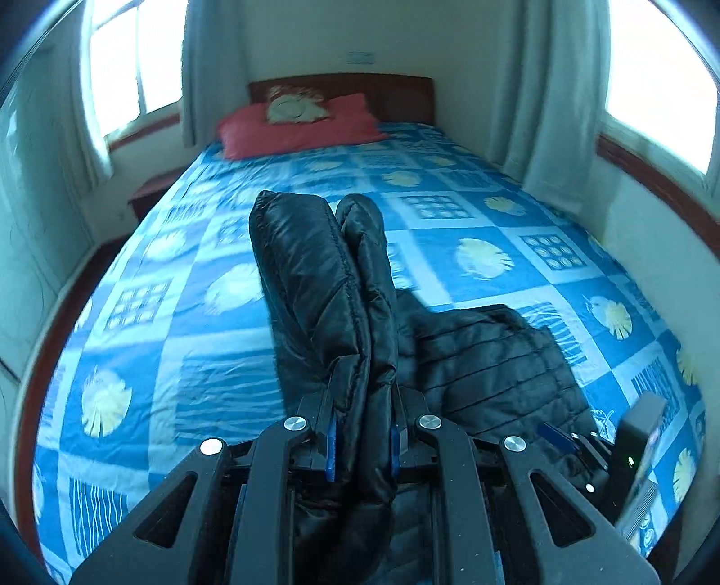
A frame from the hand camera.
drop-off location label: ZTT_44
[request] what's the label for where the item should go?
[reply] the drop-off location label is ZTT_44.
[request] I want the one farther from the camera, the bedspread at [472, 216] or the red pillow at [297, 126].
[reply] the red pillow
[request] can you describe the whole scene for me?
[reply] a bed with a blue patterned cover fills most of a bedroom, with pillows up by a wooden headboard and bright windows on both sides. a black quilted garment is laid on the bed, and a dark two-part gripper is at the front with part of the garment bunched up between its arms.
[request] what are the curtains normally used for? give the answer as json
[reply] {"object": "curtains", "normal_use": "covering windows to block light and give privacy"}
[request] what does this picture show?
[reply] a gripper handling a black padded garment on a bed with a blue patterned cover.
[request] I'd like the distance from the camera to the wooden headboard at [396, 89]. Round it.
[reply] about 53 inches
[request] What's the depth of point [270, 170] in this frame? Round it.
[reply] about 37 inches
